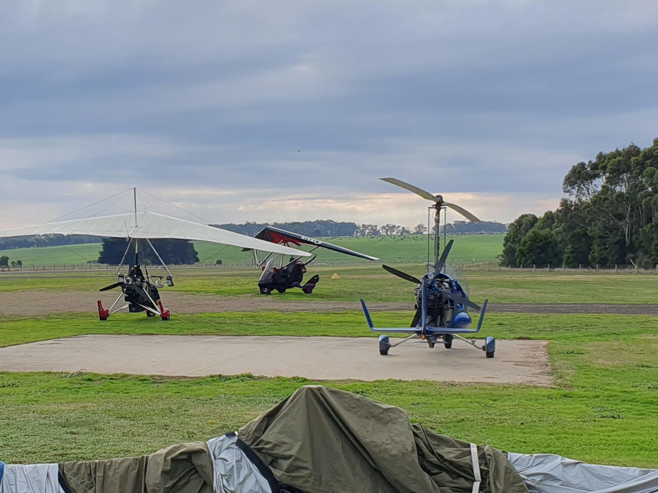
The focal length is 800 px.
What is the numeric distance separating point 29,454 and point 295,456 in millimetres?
5417

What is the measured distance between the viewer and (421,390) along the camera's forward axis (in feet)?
44.7

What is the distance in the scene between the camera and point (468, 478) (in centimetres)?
470

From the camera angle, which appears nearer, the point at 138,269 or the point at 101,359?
the point at 101,359

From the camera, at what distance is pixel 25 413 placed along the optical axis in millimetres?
11607

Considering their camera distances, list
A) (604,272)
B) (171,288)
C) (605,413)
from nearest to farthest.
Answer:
(605,413)
(171,288)
(604,272)

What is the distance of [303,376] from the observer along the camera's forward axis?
15081mm

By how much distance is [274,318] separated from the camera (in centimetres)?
2899

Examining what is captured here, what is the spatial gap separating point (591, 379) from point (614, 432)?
15.7ft

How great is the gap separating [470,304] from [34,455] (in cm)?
1415

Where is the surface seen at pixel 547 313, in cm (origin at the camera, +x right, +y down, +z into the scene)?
(834, 257, 3049)

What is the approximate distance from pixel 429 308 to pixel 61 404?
31.3 feet

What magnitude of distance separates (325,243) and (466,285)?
91.5 feet

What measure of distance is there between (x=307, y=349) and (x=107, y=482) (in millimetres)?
14820

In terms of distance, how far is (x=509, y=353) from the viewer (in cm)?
1889

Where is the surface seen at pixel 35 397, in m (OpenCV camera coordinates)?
(-4.87, 2.51, 13.12)

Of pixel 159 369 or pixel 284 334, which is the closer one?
pixel 159 369

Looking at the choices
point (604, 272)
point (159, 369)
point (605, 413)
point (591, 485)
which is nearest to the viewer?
point (591, 485)

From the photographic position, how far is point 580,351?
19145 millimetres

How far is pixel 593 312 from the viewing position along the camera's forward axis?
3022 centimetres

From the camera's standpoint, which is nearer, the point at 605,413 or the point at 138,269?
the point at 605,413

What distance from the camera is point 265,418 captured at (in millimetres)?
4897

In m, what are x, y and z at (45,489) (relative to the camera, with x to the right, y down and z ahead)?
(-1.80, 1.55, 5.01)
